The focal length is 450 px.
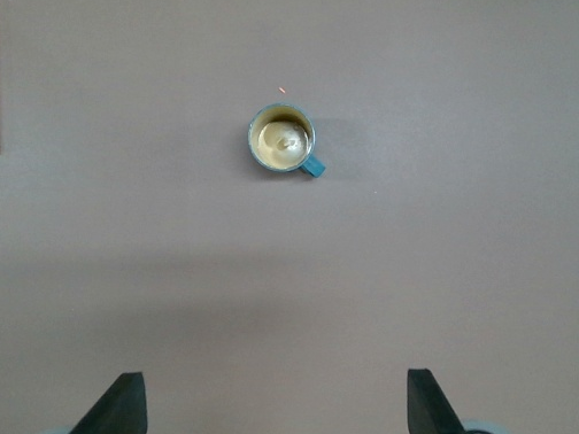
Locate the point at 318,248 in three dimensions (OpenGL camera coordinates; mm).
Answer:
(43, -46, -647)

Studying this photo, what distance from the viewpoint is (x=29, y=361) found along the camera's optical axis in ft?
2.202

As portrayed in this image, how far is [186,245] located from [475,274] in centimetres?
42.4

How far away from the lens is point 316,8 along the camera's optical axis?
625 mm

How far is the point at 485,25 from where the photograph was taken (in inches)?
24.37

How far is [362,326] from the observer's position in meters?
0.652

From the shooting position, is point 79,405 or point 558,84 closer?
point 558,84

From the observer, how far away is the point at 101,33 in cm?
63.7

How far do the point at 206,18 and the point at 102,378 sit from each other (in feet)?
1.794

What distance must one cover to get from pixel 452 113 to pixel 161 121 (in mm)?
417

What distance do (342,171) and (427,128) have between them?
0.137m

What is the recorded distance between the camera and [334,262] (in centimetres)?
64.8

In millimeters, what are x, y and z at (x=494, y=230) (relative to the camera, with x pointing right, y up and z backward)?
(300, -19, -637)

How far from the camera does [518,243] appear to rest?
2.091ft

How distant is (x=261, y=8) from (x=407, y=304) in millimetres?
475

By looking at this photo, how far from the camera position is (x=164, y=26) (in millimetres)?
634

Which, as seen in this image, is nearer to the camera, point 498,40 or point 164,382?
point 498,40

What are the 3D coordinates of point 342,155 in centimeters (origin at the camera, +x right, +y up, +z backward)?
(7.7, 8.8, -63.8)

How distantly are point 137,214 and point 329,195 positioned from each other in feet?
0.916

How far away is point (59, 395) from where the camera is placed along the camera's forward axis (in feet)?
2.210

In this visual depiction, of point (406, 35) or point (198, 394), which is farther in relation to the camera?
point (198, 394)
